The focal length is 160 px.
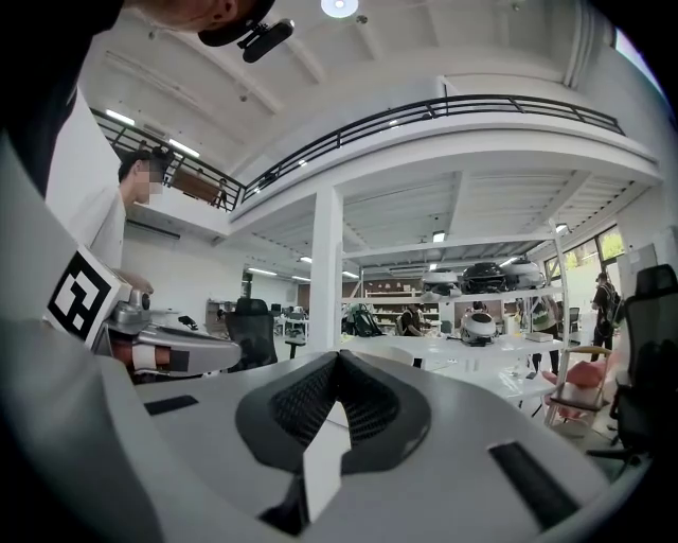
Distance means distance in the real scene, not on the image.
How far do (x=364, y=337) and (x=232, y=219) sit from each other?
307.3cm

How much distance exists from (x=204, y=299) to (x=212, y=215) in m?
2.109

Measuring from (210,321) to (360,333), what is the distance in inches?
150.49

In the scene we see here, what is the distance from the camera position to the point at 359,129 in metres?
1.776

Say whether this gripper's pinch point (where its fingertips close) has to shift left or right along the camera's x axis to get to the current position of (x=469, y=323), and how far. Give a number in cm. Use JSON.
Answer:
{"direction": "right", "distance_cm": 105.3}

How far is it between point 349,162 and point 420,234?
90.53 inches

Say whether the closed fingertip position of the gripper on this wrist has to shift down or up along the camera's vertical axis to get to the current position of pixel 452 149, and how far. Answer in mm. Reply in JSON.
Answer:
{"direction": "up", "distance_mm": 1139}

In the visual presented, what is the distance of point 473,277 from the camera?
3.313 ft

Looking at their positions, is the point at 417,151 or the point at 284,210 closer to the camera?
the point at 417,151

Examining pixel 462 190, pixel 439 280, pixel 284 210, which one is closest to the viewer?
pixel 439 280

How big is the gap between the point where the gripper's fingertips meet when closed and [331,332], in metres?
1.352

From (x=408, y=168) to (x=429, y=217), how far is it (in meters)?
1.547

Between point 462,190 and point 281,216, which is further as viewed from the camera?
point 281,216

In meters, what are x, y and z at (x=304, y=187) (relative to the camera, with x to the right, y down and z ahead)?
(-0.442, -1.057, 1.802)

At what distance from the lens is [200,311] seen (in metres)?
3.088

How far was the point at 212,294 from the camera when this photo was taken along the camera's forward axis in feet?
11.160

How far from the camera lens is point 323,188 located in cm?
164.0

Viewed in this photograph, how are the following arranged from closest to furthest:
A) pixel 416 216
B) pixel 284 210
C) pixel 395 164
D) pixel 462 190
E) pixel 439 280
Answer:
1. pixel 439 280
2. pixel 395 164
3. pixel 462 190
4. pixel 284 210
5. pixel 416 216

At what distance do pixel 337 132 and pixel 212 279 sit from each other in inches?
165.17

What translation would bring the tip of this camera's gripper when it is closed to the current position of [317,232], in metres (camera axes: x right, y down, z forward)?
(-0.228, -0.462, 1.466)

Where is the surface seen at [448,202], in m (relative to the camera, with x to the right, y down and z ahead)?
(1.607, -1.065, 2.012)

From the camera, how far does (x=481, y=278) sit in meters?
0.943

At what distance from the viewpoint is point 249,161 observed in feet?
11.688

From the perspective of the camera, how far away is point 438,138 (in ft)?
3.575

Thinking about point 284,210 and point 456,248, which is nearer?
point 456,248

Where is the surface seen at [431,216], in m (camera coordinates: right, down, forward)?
(1.571, -0.979, 2.473)

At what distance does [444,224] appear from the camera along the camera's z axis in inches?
103.34
